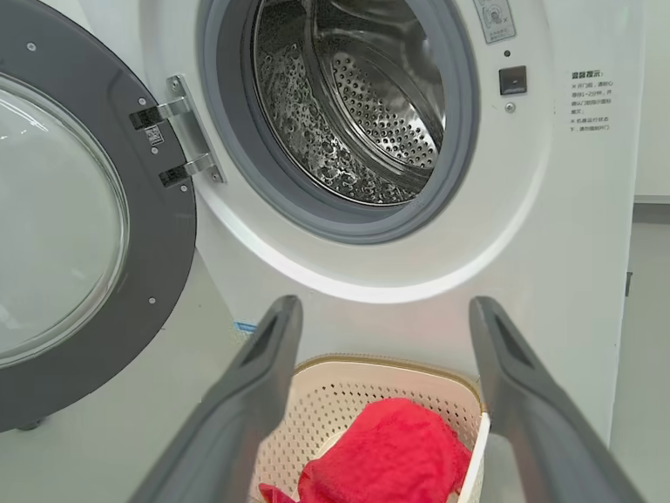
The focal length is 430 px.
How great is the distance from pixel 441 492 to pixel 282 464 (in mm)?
218

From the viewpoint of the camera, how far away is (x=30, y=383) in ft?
1.495

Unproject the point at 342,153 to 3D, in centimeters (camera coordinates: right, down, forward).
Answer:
(1.1, -18.2, 82.2)

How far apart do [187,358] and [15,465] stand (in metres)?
0.351

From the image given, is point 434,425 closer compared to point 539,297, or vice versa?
point 539,297

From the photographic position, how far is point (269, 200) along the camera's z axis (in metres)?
0.559

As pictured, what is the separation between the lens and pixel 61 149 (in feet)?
1.452

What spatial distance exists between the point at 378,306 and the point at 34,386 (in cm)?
39.0

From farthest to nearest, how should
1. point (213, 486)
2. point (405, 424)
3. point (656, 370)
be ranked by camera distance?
point (656, 370) → point (405, 424) → point (213, 486)

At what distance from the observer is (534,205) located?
372mm

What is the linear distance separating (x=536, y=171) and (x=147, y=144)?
0.416 meters

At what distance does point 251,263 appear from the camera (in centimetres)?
61.4

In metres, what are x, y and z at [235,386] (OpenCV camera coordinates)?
(-0.019, 0.025, 0.080)

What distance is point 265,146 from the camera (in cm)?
56.3

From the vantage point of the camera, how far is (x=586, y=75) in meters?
0.309

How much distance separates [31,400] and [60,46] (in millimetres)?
362

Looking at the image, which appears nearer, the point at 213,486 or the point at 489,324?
the point at 213,486

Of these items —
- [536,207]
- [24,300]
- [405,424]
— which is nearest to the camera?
[536,207]

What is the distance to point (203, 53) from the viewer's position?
50.2 cm

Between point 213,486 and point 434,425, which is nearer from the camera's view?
point 213,486

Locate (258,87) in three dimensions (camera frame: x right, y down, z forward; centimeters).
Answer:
(-9.6, -20.2, 56.0)

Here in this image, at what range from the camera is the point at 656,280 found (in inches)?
29.69

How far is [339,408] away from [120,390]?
53.3 cm
